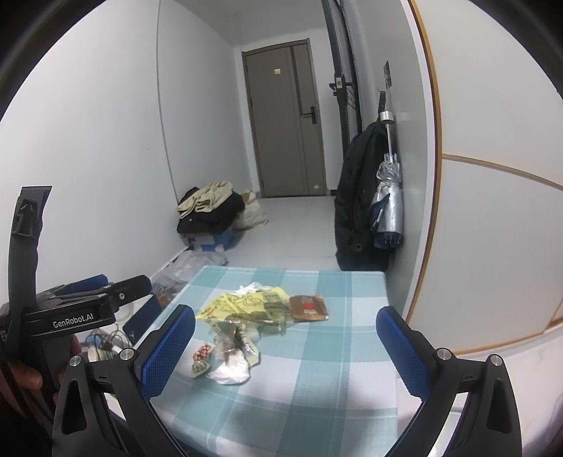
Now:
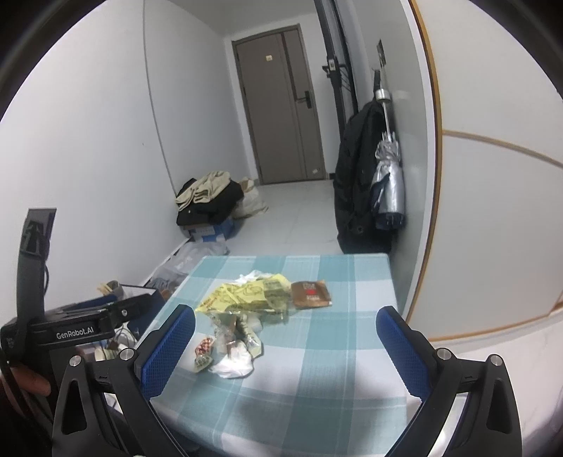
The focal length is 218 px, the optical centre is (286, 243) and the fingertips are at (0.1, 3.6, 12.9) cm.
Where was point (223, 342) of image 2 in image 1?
[222, 350]
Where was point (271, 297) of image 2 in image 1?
[270, 309]
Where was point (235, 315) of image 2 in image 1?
[234, 324]
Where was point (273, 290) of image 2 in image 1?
[272, 302]
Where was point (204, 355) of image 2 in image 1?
[202, 361]
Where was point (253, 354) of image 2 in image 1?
[251, 362]
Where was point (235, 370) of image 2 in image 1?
[232, 377]
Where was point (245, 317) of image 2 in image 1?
[244, 327]
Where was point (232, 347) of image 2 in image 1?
[230, 355]
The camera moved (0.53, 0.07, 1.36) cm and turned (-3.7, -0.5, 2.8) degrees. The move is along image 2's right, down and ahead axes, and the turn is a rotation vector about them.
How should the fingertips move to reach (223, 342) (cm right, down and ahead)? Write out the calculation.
In image 1: (222, 350)
Lens distortion: too large to triangulate
Depth ~ 26.2 cm
Right of the camera ~ -8.4 cm
Down from the camera ~ 13.3 cm
From the fingertips = (right, down, depth) - fingertips = (-8.4, 13.3, 26.2) - (0.1, 3.6, 12.9) = (-8.5, 9.7, 13.3) cm
Would closing now pinch that exact spot? no
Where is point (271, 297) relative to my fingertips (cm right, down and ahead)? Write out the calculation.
In image 1: (270, 309)
Lens distortion: small
With the camera's turn undone = (270, 309) rotated by (3.7, 0.5, -2.8) degrees = (275, 295)
Parallax in x = 275 - 271 = 4 px, too small to triangulate
Depth ~ 32.4 cm
Right of the camera ~ -2.4 cm
Down from the camera ~ 8.2 cm
From the fingertips = (right, down, depth) - fingertips = (-2.4, 8.2, 32.4) - (0.1, 3.6, 12.9) = (-2.5, 4.6, 19.5) cm
Would closing now pinch that exact spot? no
